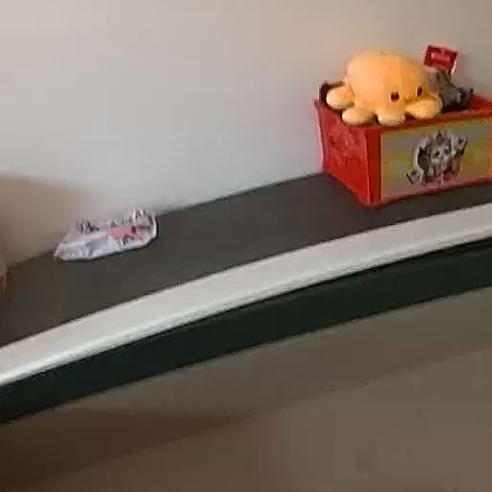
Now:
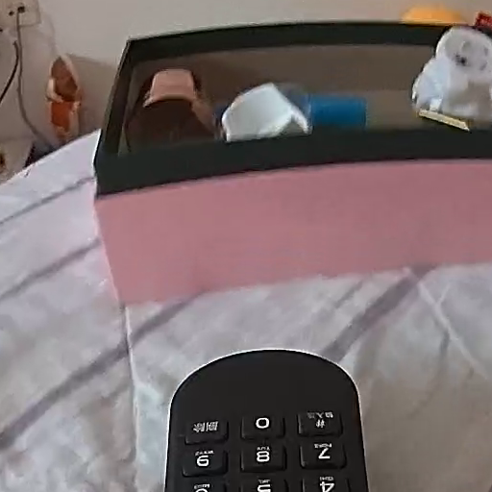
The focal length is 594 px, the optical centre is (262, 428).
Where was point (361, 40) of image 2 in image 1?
[334, 320]
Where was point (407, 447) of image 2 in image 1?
out of view
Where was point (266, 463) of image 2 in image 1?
out of view
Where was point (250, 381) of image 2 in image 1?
out of view
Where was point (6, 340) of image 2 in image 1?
out of view
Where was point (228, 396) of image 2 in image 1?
out of view
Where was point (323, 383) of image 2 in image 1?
out of view
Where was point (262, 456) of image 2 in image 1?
out of view
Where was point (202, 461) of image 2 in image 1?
out of view
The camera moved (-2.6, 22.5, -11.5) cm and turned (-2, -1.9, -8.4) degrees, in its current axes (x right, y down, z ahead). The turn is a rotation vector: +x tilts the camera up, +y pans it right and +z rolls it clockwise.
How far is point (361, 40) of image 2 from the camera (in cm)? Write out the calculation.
In image 1: (334, 320)
Lens distortion: too large to triangulate
Estimated depth ≈ 34.7 cm
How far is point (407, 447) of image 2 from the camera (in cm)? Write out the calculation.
In image 1: out of view, so can't triangulate
Estimated depth ≈ 16.2 cm
